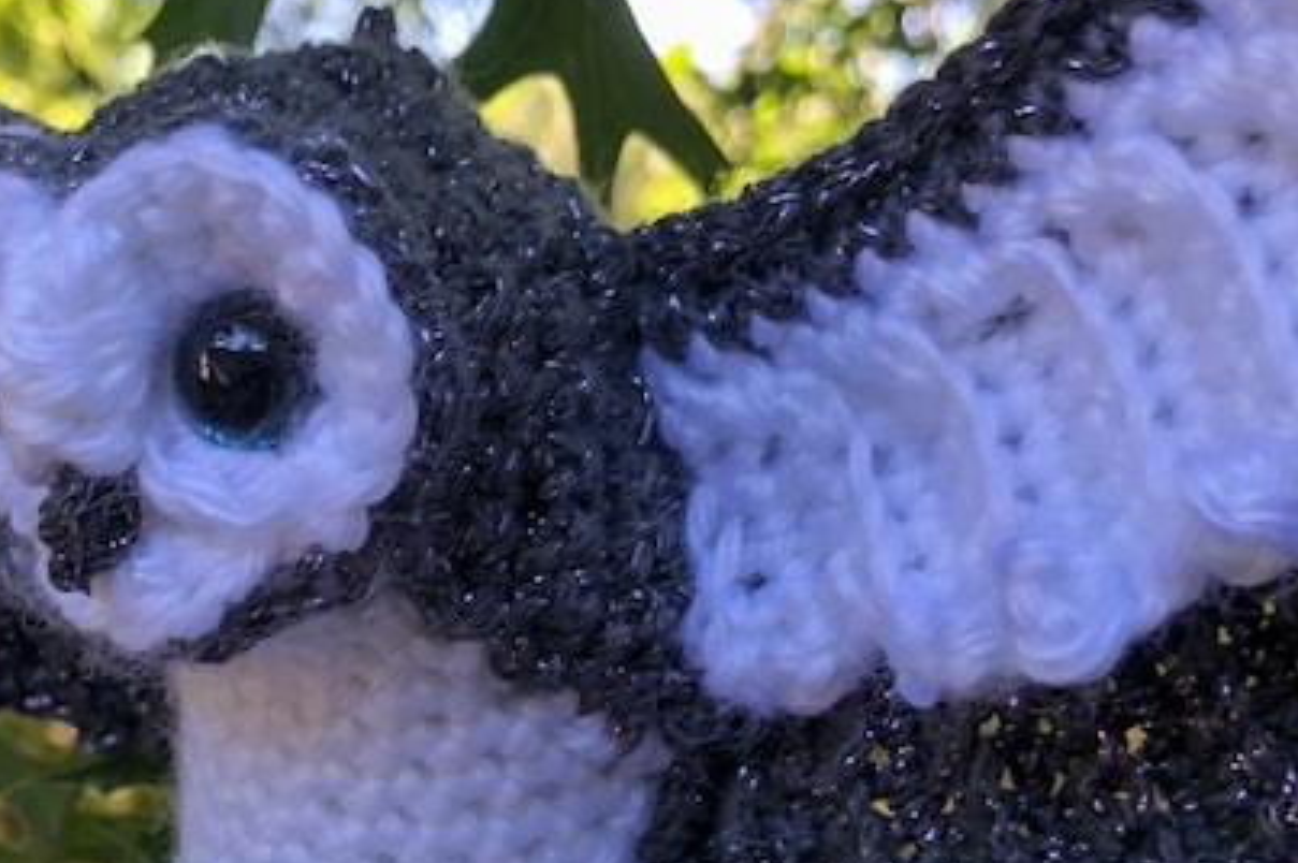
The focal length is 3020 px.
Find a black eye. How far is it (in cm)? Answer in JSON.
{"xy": [243, 371], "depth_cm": 24.1}
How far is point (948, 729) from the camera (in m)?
0.25
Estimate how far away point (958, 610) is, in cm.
24.7
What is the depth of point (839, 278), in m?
0.25
